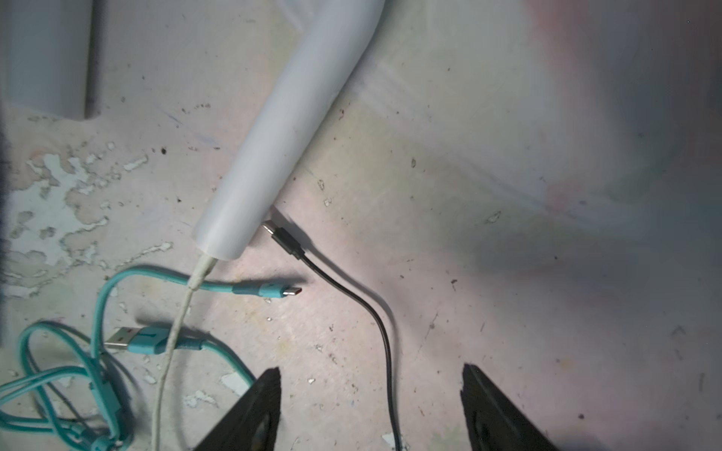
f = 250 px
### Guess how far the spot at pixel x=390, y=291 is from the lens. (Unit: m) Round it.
about 0.14 m

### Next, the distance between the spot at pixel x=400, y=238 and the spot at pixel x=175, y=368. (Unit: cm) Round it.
about 16 cm

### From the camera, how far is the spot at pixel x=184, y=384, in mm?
about 163 mm

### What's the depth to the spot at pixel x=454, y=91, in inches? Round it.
about 5 in

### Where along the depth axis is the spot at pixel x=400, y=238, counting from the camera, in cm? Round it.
about 13 cm

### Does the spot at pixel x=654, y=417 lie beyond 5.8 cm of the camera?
yes

